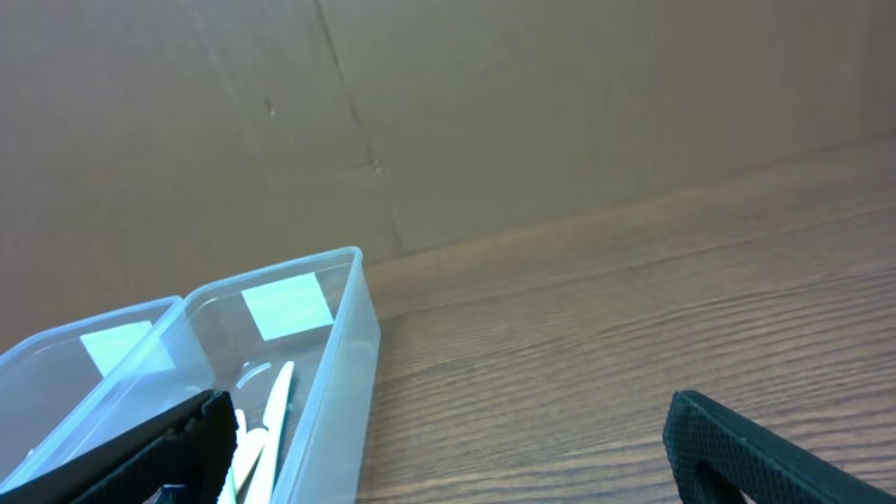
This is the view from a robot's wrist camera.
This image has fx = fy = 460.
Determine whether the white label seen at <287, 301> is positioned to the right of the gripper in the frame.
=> No.
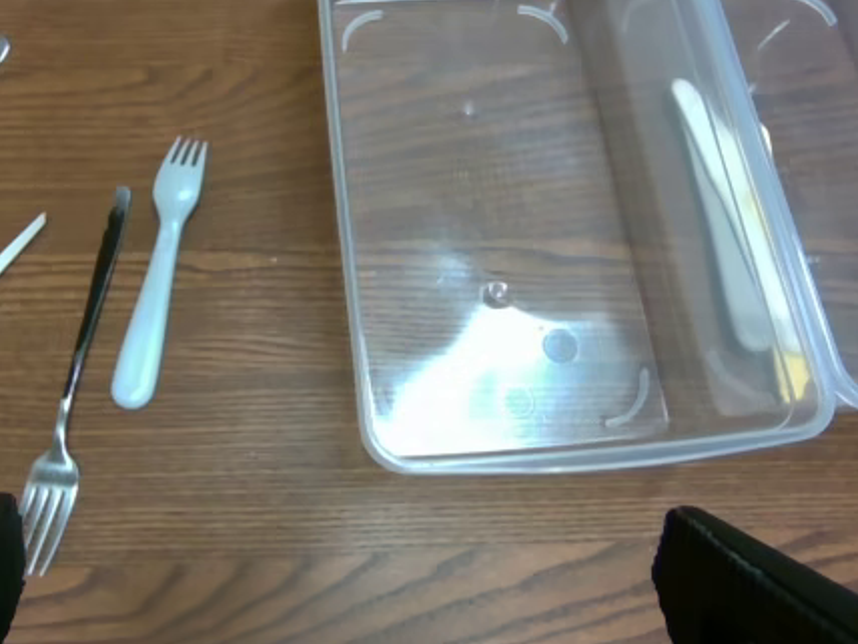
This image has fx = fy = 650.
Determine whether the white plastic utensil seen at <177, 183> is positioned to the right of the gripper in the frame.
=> No.
